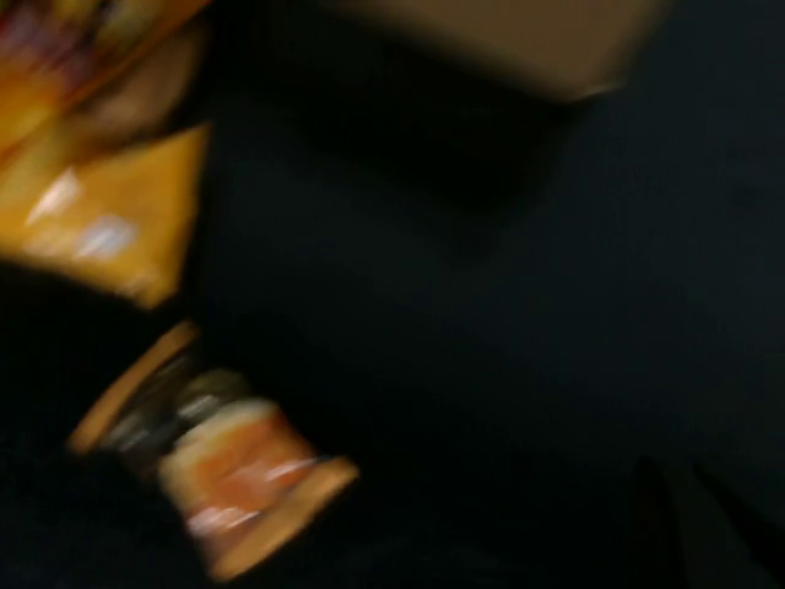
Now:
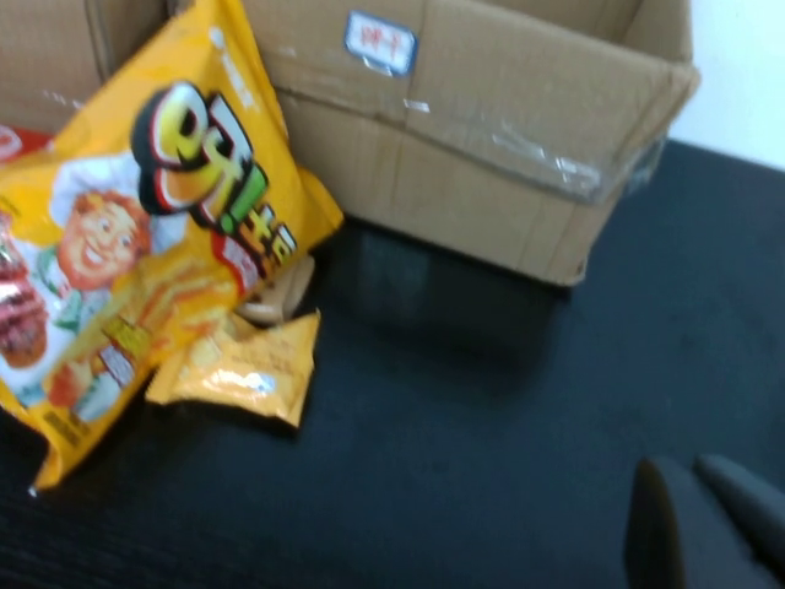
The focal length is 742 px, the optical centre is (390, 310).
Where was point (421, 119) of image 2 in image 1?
out of view
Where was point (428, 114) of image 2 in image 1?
out of view
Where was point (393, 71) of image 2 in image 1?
out of view
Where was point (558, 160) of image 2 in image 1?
out of view
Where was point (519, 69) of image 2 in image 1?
out of view
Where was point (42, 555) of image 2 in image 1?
out of view
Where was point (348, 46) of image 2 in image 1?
out of view
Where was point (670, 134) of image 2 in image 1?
out of view
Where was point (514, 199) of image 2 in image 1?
out of view
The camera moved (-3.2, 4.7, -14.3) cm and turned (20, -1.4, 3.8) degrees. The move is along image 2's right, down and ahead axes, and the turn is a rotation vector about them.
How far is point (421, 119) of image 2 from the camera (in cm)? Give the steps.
In image 1: out of view, so can't triangulate
Depth ≈ 41.8 cm
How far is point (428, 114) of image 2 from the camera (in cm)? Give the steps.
In image 1: out of view, so can't triangulate
Depth ≈ 41.3 cm
